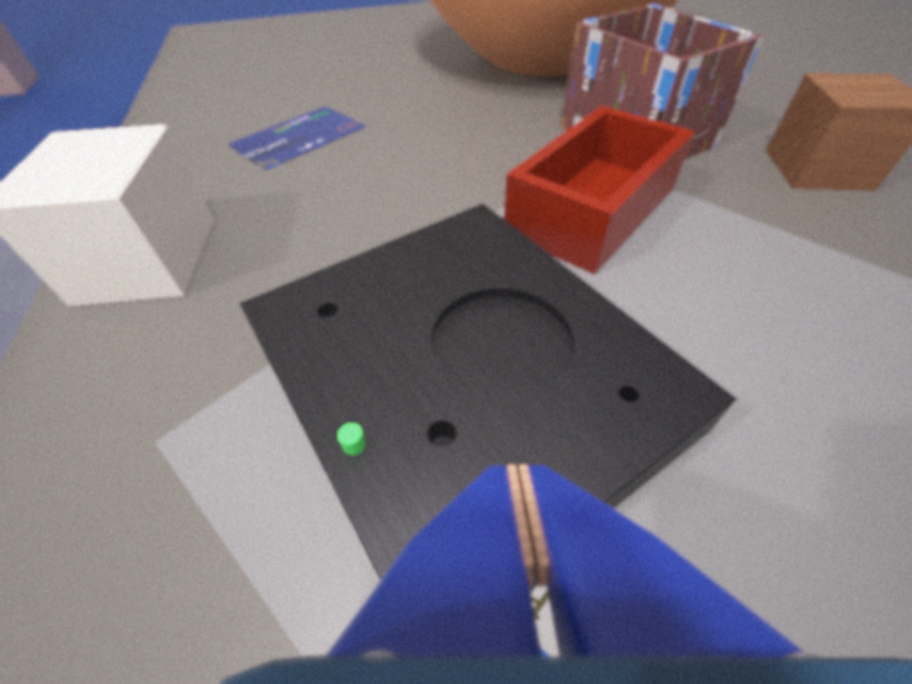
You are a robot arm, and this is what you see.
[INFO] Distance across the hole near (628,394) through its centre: 0.3 in
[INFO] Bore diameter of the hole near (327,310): 0.3 in
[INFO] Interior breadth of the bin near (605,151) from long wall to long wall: 1.7 in
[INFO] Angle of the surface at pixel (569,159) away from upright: 0°
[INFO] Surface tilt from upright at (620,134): 0°
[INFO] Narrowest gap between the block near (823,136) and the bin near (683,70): 1.2 in
